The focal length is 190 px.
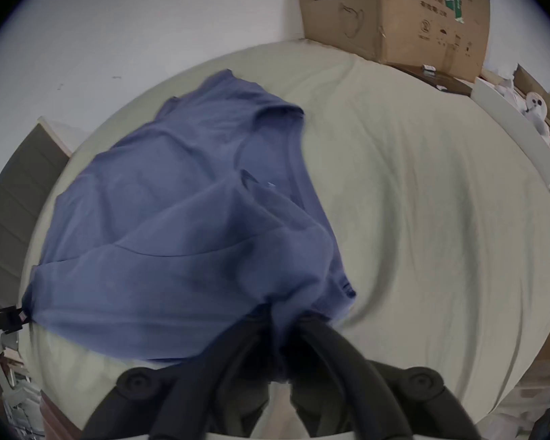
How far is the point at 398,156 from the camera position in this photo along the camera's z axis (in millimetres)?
152

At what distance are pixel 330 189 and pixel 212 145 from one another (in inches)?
5.86

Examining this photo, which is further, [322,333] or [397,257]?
[397,257]

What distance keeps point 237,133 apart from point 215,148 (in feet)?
0.11

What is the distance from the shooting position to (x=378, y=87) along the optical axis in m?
0.23

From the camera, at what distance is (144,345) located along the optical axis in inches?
4.30

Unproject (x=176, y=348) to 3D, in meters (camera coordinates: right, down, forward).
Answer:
(-0.073, 0.094, 0.108)

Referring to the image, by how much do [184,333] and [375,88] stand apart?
389 millimetres

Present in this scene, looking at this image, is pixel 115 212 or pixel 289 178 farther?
pixel 115 212

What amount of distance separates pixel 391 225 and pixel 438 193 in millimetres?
65

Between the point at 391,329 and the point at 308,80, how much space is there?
0.36 m

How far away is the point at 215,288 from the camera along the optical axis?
0.13 meters

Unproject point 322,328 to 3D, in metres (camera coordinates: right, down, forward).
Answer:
(0.021, 0.048, 0.074)

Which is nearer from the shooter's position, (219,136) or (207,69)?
(219,136)

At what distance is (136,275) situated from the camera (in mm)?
139

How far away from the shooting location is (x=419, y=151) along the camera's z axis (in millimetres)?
151

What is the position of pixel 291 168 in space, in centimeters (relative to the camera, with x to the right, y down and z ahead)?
(1.5, -4.7, 17.0)

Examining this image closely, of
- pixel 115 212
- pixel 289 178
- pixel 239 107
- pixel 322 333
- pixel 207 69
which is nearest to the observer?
pixel 322 333

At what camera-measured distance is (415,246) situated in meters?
0.11

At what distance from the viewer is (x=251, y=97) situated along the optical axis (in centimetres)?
25.4

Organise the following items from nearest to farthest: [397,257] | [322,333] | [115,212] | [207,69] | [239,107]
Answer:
[322,333], [397,257], [115,212], [239,107], [207,69]

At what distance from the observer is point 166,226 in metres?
0.16

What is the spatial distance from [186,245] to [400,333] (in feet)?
0.56
